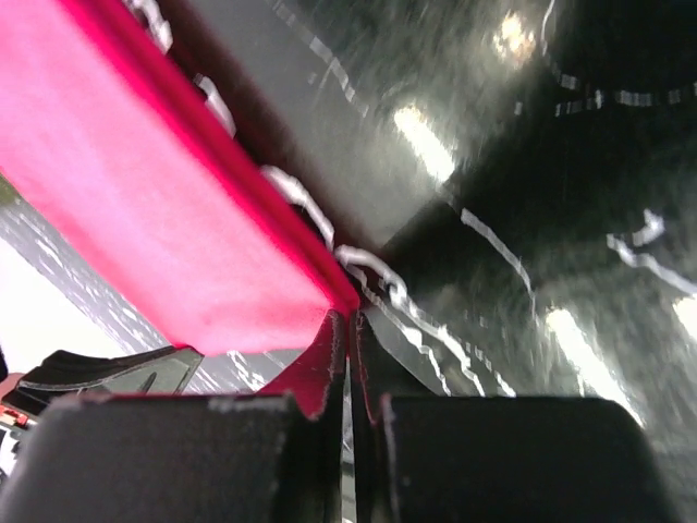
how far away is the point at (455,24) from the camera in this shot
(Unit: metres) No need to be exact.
The depth is 0.08 m.
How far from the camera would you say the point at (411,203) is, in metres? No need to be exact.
The depth is 0.11 m.
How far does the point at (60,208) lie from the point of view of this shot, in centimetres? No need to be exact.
Its depth is about 24 cm.
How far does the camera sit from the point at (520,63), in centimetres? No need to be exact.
Looks like 7 cm.
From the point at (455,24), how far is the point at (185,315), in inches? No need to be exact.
Best guess: 9 in.
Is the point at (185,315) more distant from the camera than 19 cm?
Yep
